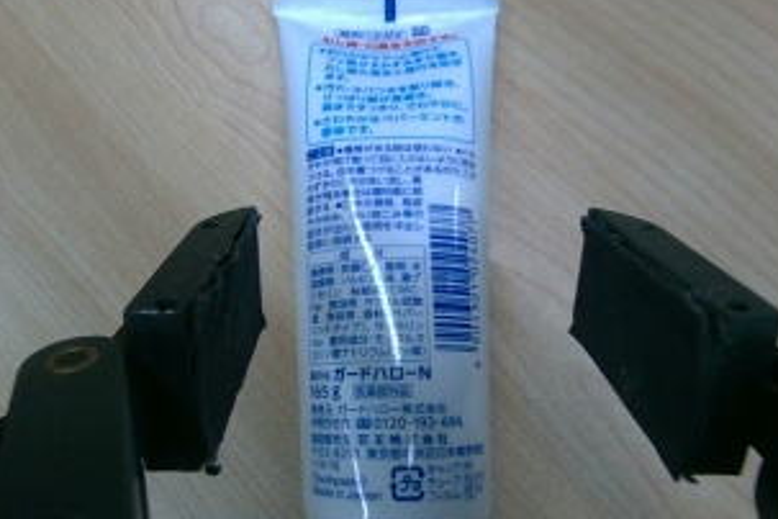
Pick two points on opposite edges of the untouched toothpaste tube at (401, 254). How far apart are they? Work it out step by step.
Actual size ~ 4.1 cm
Edge pixels: (296, 254), (481, 254)
Size in the image = 481 - 296 = 185 px
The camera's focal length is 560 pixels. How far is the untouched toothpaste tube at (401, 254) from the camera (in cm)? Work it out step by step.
Distance from the camera = focal length * actual size / size in the image = 560 * 4.1 / 185 = 12.4 cm
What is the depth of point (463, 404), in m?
0.11
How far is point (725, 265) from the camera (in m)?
0.14
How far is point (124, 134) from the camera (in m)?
0.16
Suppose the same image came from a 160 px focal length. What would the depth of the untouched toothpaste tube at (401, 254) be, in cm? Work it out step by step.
Distance from the camera = focal length * actual size / size in the image = 160 * 4.1 / 185 = 3.5 cm
